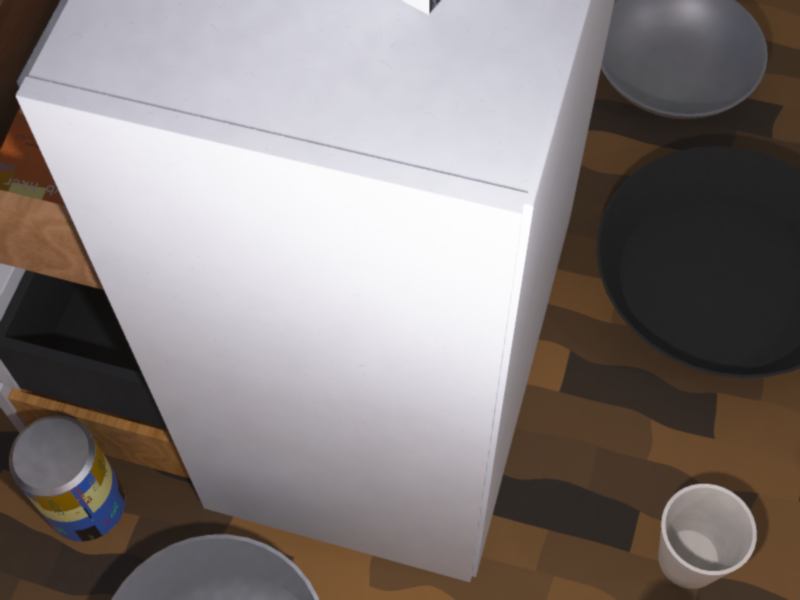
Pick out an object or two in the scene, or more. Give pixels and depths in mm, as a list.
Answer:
- can [67,478]: 950 mm
- cup [704,535]: 1044 mm

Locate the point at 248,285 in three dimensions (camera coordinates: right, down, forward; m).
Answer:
(-0.080, -0.008, 0.665)

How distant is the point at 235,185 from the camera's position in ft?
1.893

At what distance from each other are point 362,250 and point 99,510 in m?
0.509

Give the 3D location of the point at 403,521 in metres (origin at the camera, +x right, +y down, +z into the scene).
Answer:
(0.003, 0.166, 0.941)

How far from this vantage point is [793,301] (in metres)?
1.147

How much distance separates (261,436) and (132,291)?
0.190m

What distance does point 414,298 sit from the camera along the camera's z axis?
24.57 inches

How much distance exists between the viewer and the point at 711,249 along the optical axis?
1.174m

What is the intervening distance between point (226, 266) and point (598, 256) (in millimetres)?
544

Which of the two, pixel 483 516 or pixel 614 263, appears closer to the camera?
pixel 483 516

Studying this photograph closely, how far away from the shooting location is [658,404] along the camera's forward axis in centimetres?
110.5

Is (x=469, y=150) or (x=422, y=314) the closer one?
(x=469, y=150)

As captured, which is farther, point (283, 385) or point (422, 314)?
point (283, 385)

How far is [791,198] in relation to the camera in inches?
46.38

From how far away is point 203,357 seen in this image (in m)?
0.770

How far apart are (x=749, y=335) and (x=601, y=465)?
0.615ft

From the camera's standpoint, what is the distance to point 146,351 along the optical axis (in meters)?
0.788
